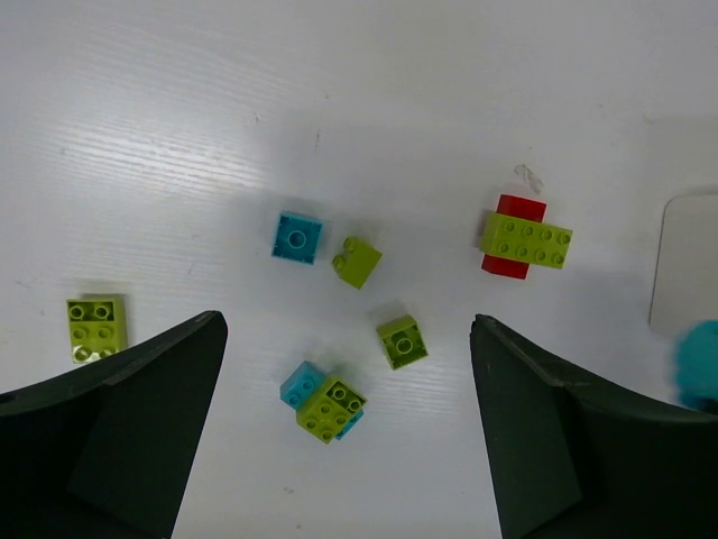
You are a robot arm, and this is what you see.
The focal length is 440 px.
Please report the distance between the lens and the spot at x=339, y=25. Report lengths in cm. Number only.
30.9
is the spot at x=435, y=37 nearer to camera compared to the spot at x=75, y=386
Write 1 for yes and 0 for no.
0
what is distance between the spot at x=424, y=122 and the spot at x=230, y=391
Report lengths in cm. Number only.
26.1
